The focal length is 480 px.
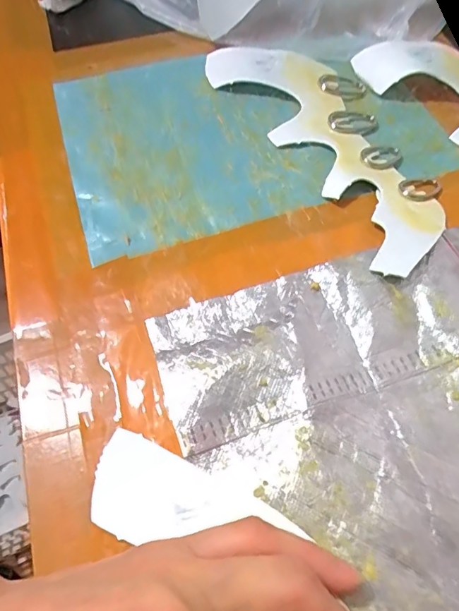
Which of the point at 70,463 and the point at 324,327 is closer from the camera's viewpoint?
the point at 70,463

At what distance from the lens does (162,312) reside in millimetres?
247

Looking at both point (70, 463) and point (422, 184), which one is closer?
point (70, 463)

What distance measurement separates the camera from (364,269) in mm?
253

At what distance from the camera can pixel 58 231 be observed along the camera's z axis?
0.886 feet

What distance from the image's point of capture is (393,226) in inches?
10.27

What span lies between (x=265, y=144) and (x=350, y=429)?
19.0 centimetres

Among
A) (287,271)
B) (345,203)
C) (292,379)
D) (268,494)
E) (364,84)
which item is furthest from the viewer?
(364,84)

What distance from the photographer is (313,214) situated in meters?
0.278

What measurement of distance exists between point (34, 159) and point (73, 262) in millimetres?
73

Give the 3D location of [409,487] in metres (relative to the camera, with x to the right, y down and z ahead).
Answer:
(0.074, 0.075, 0.198)

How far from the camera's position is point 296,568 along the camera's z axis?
0.518 ft

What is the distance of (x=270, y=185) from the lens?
0.289 metres

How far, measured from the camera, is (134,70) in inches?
13.96

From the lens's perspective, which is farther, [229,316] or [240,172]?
[240,172]

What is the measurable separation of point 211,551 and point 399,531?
77 mm

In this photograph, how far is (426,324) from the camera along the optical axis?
0.239 m

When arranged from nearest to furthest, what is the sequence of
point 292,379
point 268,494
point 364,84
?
point 268,494, point 292,379, point 364,84

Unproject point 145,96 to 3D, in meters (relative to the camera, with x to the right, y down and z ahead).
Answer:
(-0.059, -0.148, 0.338)

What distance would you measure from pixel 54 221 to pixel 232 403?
0.147m

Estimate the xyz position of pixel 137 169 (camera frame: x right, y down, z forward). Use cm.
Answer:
(-5.7, -8.4, 29.6)

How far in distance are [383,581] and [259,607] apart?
0.191ft

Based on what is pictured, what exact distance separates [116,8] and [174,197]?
24.2cm
